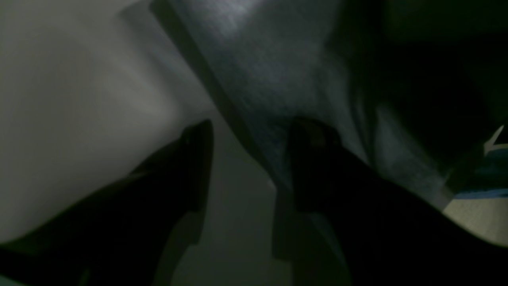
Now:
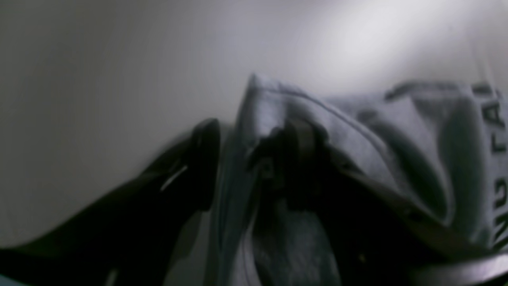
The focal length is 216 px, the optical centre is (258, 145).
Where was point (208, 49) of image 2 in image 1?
out of view
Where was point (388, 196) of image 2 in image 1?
on the gripper
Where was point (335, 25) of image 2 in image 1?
out of view
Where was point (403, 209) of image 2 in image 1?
on the gripper
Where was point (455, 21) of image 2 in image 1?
out of view
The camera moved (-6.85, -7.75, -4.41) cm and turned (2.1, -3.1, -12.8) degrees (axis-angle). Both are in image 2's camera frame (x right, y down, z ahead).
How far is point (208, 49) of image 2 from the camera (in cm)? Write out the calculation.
Same point in image 1: out of view, so can't triangulate
Estimated depth ≈ 13.4 cm
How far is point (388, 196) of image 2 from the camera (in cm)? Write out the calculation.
Same point in image 1: it moves with the camera, so can't triangulate
Estimated depth ≈ 6.3 cm
